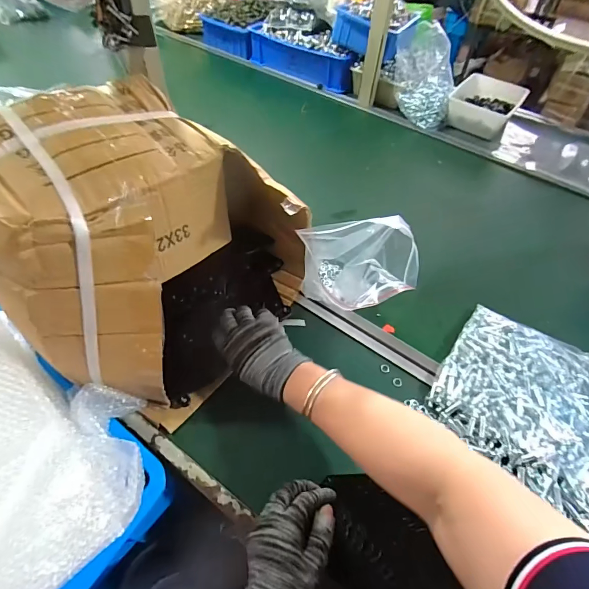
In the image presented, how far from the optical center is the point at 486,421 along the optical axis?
48.6 centimetres

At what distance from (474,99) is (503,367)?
2.745 feet

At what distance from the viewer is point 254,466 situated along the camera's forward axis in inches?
18.56

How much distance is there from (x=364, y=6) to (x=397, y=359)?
920mm

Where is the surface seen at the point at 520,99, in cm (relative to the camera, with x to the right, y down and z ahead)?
(60.0, -52.0, 100.5)

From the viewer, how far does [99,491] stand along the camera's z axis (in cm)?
38.2

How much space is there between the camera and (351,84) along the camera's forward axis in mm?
1081

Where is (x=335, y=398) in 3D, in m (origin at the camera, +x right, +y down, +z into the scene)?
(0.044, 0.111, 0.404)

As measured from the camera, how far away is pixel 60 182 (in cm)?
32.0

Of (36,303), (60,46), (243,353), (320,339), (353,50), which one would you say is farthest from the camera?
(60,46)

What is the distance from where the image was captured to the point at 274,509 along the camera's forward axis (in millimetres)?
389

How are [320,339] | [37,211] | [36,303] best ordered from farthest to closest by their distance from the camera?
1. [320,339]
2. [36,303]
3. [37,211]

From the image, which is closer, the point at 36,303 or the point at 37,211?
the point at 37,211

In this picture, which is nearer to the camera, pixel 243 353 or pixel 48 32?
pixel 243 353

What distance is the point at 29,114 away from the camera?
0.346 metres

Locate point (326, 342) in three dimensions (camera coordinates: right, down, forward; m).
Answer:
(0.049, 0.073, 0.577)

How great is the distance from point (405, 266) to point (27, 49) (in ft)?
5.069

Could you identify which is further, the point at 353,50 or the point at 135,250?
the point at 353,50

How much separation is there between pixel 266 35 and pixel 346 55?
0.899 feet

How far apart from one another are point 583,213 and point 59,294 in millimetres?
999

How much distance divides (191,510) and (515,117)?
1.305 metres

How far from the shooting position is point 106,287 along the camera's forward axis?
0.360 m

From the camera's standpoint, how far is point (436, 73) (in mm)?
1007
